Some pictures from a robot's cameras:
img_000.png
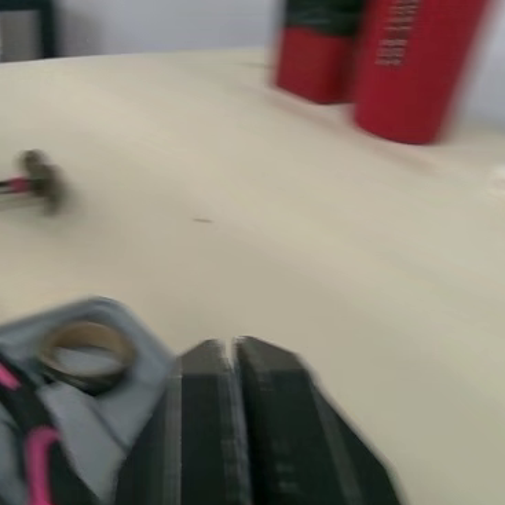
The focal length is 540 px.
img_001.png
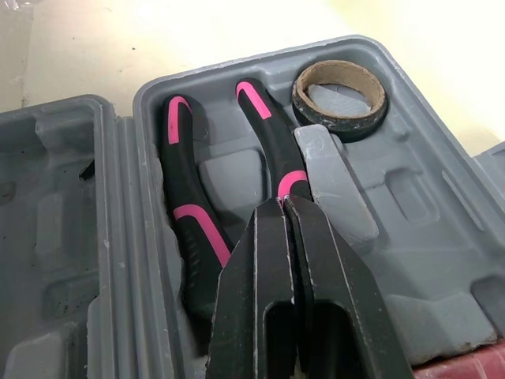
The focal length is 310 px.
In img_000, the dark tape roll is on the left.
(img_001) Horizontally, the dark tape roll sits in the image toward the right.
